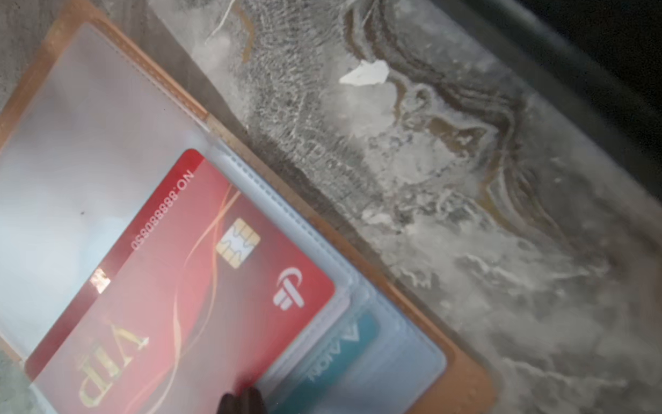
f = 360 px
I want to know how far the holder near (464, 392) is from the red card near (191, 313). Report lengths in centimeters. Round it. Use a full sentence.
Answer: A string stretched from the holder near (464, 392) to the red card near (191, 313) would measure 7 cm.
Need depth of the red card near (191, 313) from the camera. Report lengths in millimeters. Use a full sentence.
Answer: Along the camera's viewing axis, the red card near (191, 313) is 93 mm out.
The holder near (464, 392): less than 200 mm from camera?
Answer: yep
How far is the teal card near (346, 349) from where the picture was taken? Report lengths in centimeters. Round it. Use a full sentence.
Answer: From where the picture was taken, the teal card near (346, 349) is about 9 cm away.
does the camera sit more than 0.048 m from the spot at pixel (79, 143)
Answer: yep
